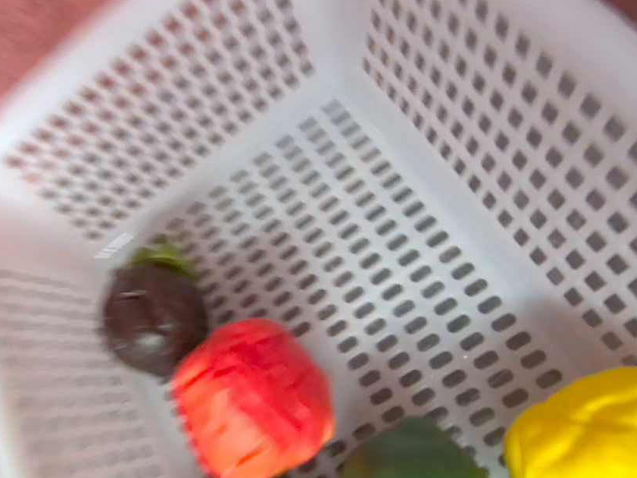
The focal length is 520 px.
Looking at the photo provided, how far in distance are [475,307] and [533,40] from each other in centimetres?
11.2

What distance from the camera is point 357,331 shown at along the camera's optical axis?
0.284 m

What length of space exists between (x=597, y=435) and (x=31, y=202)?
0.268 m

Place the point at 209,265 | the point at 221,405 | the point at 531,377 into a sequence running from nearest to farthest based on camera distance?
the point at 221,405 → the point at 531,377 → the point at 209,265

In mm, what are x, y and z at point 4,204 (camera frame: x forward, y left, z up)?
(254, 167, 19)

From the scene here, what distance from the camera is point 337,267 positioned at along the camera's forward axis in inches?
11.64

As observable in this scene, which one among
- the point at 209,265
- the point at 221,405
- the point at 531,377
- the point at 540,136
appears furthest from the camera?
the point at 209,265

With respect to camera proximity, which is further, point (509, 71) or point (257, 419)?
point (509, 71)

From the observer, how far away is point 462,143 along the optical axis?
28.0 centimetres

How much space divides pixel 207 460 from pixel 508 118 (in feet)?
0.590

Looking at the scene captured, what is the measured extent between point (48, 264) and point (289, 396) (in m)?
0.162

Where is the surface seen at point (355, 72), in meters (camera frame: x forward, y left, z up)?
(0.322, -0.015, 0.085)

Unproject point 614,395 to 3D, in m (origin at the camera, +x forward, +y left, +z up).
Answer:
(0.214, -0.097, -0.052)

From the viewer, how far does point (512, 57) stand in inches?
9.13

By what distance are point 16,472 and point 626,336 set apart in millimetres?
248

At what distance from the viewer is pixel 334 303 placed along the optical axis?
29.0cm

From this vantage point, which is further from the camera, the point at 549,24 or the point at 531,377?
the point at 531,377

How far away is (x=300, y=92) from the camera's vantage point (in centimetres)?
32.7

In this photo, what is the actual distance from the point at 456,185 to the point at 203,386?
0.158 meters

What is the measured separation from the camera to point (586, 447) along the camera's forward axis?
0.662ft

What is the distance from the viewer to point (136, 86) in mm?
267

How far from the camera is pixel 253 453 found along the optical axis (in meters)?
0.210

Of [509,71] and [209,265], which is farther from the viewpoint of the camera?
[209,265]
